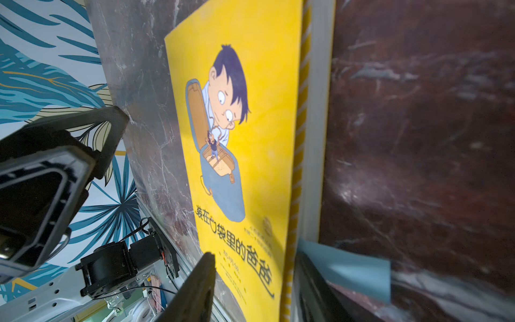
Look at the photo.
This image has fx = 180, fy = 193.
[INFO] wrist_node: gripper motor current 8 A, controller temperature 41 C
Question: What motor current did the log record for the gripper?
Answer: 8 A

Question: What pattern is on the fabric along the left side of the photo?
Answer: It has a pattern of tropical leaves in blue, teal and yellow tones on a pale background.

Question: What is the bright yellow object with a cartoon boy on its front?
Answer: A children's picture book

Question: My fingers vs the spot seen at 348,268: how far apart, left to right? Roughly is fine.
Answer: right by 5 centimetres

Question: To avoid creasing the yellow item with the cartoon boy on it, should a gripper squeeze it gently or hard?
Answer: Gently

